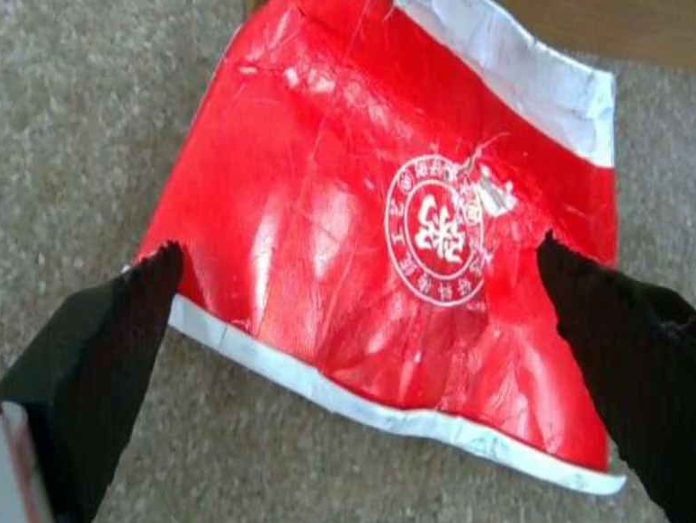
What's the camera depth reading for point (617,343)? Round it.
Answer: Approximately 10 cm
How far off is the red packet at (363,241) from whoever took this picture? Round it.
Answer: Approximately 13 cm
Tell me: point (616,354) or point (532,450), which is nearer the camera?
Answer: Point (616,354)
